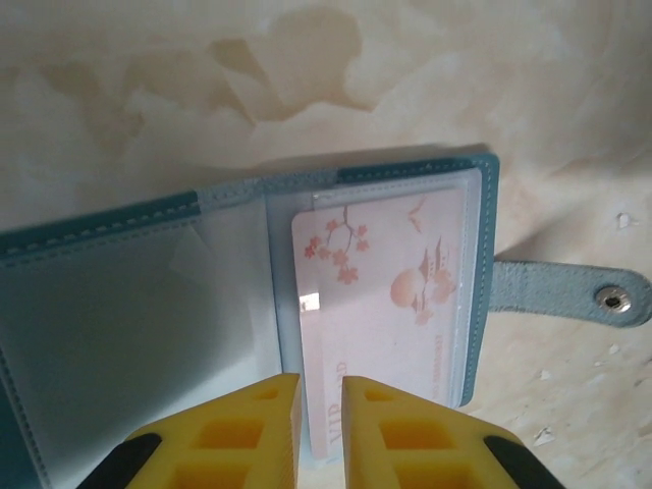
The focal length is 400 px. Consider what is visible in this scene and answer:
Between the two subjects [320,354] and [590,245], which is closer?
[320,354]

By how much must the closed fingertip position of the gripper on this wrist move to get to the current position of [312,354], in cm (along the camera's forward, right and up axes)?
(2.6, -0.3, 0.3)

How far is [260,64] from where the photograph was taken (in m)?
0.100

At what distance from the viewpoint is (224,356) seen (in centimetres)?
11.9

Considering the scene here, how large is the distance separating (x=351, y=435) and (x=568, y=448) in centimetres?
21.5

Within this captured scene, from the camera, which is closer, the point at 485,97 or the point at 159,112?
the point at 159,112

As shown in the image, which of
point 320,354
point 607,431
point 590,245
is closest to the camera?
point 320,354

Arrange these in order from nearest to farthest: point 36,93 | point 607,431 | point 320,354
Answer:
point 36,93 → point 320,354 → point 607,431

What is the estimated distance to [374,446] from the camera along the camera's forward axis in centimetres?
6.1

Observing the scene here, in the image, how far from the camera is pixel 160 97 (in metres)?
0.095

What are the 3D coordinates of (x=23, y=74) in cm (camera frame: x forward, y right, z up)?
(8.4, -6.3, 3.7)

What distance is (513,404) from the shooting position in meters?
0.187

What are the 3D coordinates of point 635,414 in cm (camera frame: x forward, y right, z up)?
(23.5, 18.7, -9.9)

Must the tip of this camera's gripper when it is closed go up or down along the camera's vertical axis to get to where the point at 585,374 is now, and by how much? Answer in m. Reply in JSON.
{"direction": "down", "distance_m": 0.030}

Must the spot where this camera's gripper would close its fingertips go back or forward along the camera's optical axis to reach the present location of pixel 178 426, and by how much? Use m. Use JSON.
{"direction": "back", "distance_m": 0.027}

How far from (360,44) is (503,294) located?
0.107 meters

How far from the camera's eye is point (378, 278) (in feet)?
0.392

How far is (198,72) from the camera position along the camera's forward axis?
9.6 centimetres

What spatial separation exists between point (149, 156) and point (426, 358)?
0.107 metres

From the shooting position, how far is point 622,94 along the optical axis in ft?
0.491

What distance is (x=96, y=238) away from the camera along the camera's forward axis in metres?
0.096

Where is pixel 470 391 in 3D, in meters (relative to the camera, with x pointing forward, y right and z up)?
(0.159, 0.060, -0.057)

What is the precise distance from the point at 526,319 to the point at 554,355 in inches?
1.34

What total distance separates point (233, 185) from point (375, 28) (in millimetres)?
58

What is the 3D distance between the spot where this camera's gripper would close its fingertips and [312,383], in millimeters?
30

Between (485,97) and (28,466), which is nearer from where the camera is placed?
(28,466)

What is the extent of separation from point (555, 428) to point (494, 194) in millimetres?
149
